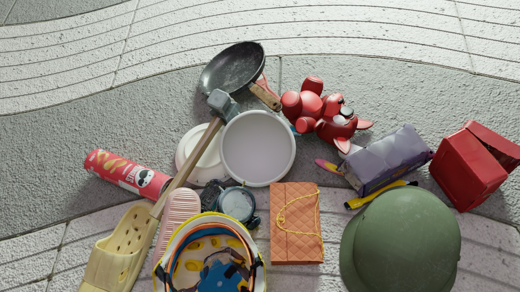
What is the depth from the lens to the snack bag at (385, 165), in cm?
82.1
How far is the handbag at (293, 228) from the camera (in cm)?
79.8
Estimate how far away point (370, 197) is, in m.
0.81
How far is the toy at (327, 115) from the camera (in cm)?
88.5
